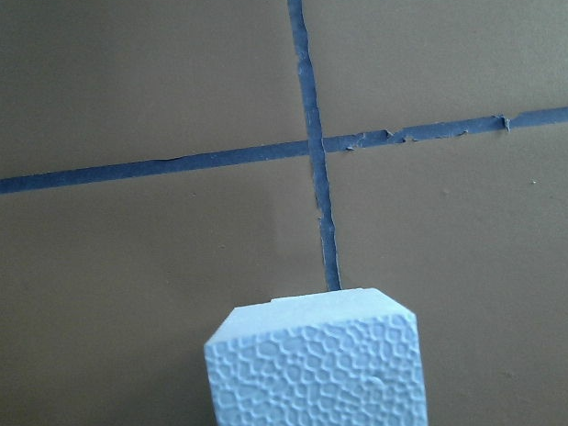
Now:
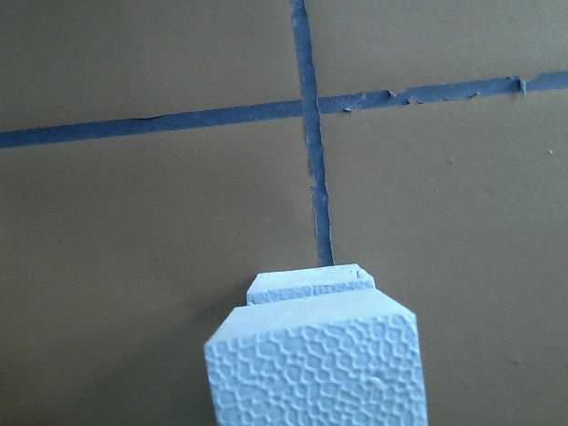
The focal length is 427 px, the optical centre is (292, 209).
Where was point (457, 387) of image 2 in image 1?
[457, 400]
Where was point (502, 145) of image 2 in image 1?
[490, 177]
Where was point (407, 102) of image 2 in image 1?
[404, 140]
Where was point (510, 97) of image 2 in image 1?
[496, 134]
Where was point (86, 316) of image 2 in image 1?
[114, 342]
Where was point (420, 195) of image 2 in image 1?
[418, 223]
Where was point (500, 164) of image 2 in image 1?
[489, 194]
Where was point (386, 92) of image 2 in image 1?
[384, 131]
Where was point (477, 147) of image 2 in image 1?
[468, 179]
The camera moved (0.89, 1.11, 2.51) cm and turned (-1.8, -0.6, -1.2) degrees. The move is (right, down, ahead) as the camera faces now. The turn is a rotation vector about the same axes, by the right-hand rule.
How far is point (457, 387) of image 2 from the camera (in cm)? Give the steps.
Match in image 1: (457, 400)
Lens distortion: small
Without the rotation = (457, 400) rotated by (1.8, 0.6, 1.2) degrees = (456, 388)
Disparity in x = 456 - 457 = -1 px, too small to triangulate
Estimated depth: about 25.7 cm
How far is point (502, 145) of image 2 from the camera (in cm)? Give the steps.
Match in image 1: (490, 177)
Lens distortion: small
Without the rotation = (490, 177) rotated by (1.8, 0.6, 1.2) degrees = (497, 168)
Disparity in y = 168 - 145 = 23 px
Pixels from centre = 168 - 209 = -41 px
Depth = (focal length * move down - pixels from centre * move ahead) / disparity = (427 * 1.11 - (-41) * 2.51) / 23 = (473.97 - (-102.91)) / 23 = 576.88 / 23 = 25.1 cm
